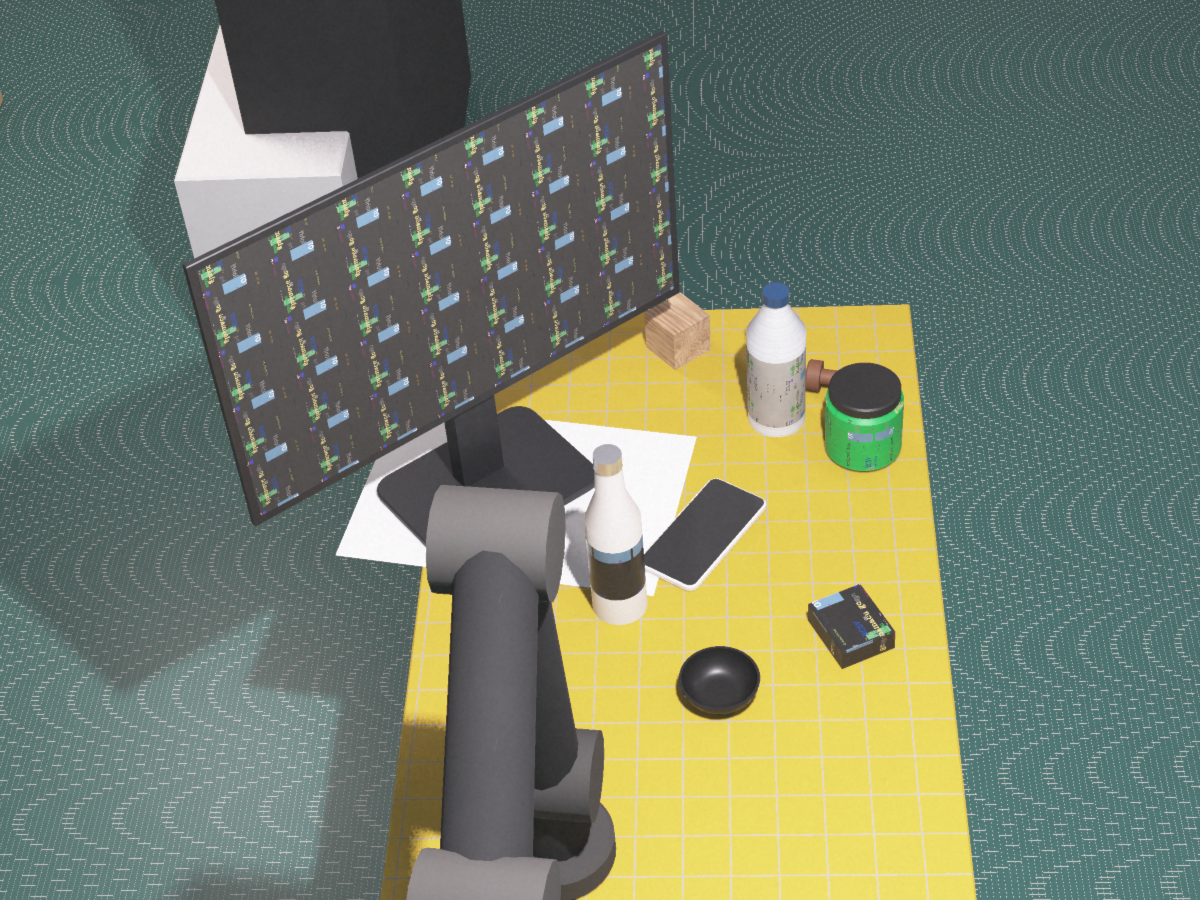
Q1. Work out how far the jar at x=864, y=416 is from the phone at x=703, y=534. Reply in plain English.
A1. I get 0.22 m.

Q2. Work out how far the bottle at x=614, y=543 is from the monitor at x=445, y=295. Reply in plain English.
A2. I get 0.32 m.

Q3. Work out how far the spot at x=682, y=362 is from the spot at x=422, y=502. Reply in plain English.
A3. I get 0.38 m.

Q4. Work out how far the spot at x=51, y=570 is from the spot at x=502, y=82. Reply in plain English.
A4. I get 1.43 m.

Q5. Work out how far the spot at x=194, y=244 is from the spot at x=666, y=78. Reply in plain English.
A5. I get 1.33 m.

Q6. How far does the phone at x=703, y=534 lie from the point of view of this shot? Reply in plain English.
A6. Its depth is about 2.29 m.

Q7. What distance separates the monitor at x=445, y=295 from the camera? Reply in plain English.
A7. 2.16 m, roughly.

